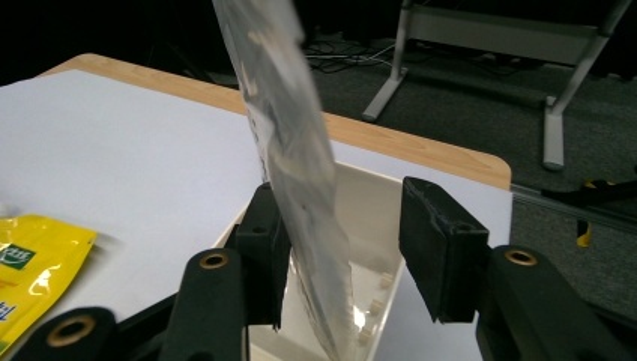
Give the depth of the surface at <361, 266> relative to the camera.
Around 30.1 cm.
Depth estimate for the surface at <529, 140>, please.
Around 142.2 cm.
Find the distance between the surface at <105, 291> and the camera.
Around 29.4 cm.
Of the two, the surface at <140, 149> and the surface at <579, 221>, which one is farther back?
The surface at <579, 221>.
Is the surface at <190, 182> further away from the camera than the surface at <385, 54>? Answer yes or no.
No.
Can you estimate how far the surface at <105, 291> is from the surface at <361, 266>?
Around 23.3 cm.
